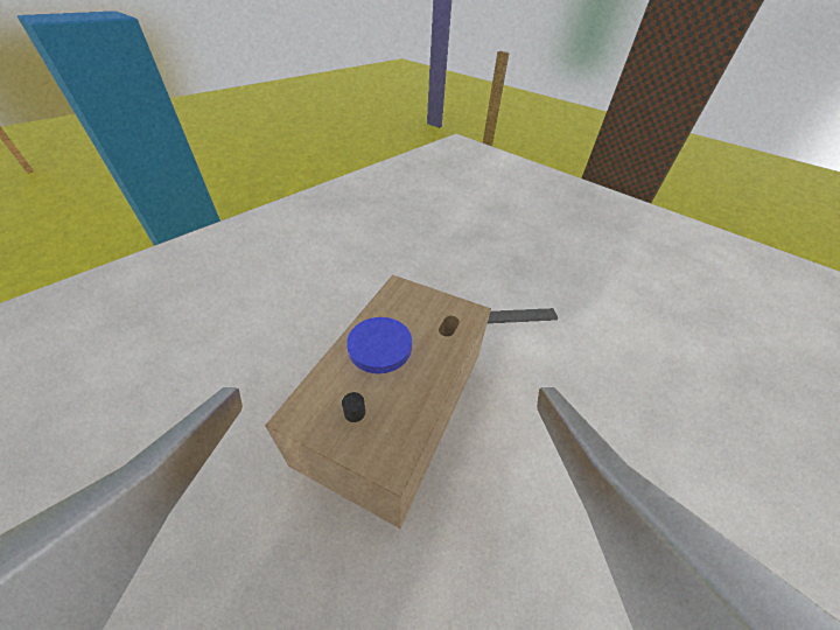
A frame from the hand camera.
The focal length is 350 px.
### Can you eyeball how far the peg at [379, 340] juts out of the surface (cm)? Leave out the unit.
0.6

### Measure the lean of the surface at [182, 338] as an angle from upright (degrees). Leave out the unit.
90

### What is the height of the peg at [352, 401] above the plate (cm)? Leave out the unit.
1.0

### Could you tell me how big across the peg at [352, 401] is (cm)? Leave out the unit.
1.1

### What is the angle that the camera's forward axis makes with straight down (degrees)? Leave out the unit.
44

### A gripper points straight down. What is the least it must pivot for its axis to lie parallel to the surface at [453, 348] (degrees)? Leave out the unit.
90

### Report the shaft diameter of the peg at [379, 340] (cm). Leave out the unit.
3.6

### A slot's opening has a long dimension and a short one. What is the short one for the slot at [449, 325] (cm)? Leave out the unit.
1.0

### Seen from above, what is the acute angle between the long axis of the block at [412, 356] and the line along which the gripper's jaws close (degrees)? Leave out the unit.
64

